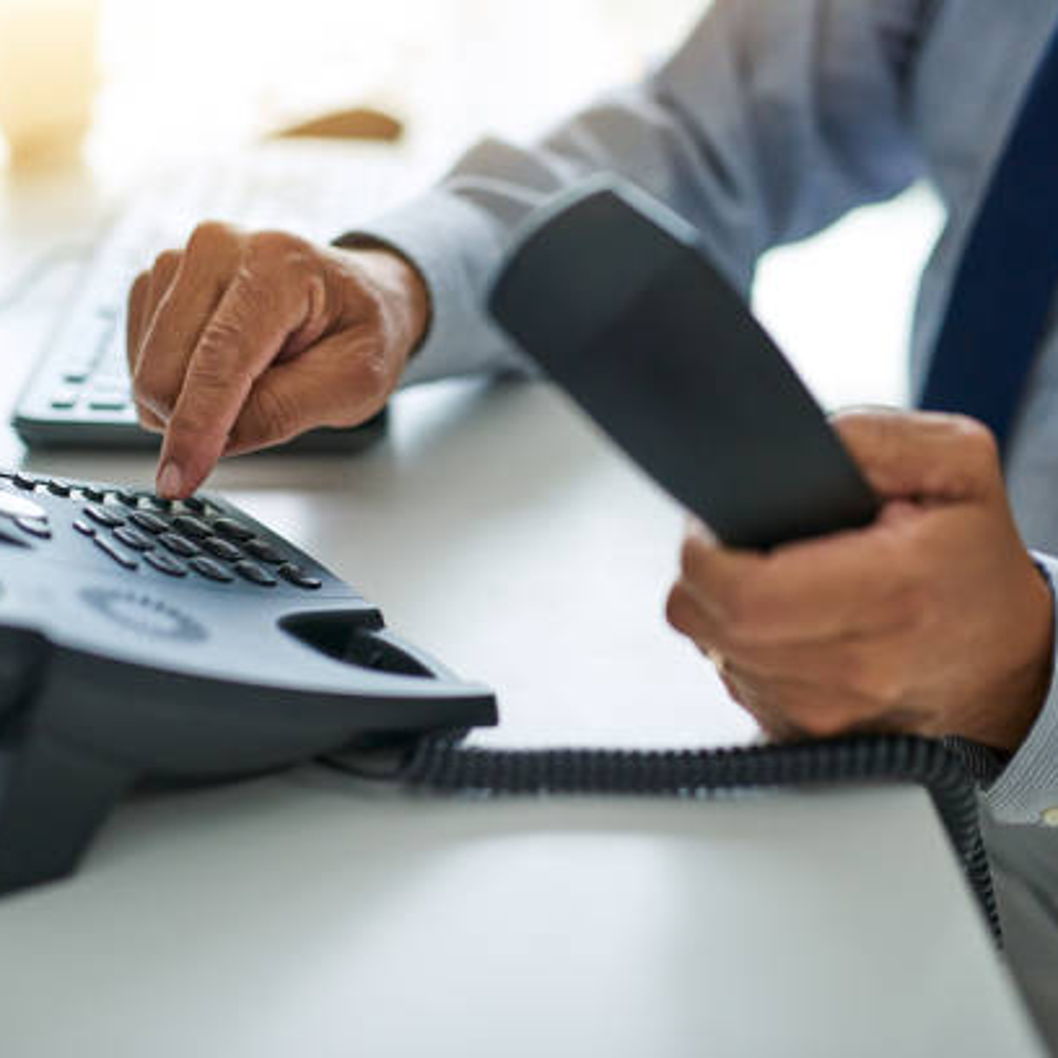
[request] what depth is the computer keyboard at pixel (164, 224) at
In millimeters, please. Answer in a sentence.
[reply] The depth is 621 millimetres.
